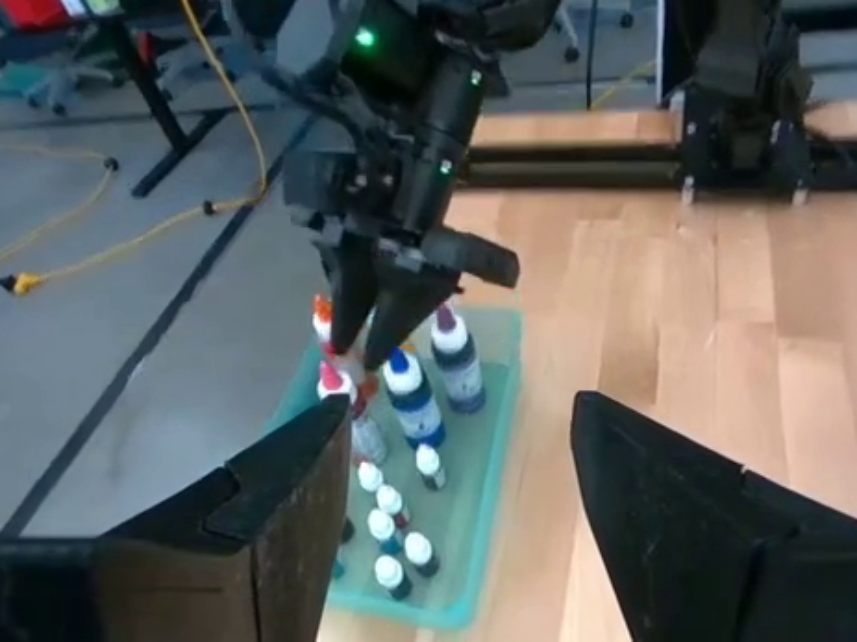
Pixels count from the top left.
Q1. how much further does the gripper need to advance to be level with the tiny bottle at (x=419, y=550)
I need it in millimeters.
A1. Roughly 238 millimeters

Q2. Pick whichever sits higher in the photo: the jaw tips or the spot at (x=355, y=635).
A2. The jaw tips

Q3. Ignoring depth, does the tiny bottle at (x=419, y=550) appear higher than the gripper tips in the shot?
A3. No

